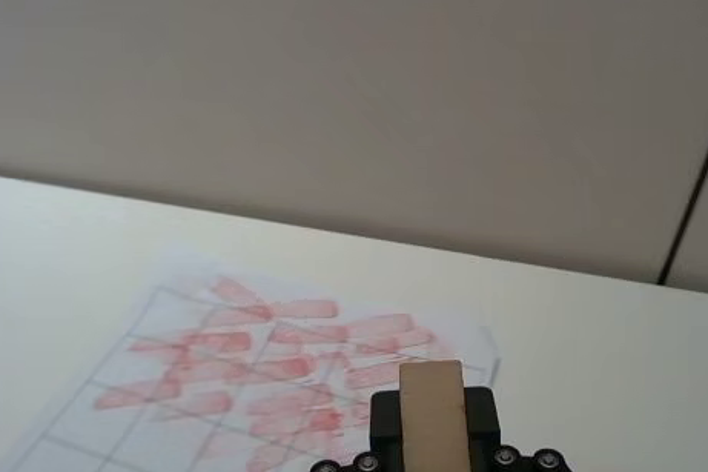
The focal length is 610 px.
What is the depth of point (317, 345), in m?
0.326
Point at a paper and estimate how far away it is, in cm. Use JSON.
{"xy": [217, 406], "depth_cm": 30.2}
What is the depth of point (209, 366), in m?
0.317
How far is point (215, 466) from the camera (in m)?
0.282
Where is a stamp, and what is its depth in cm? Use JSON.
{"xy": [433, 445], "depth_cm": 15.5}
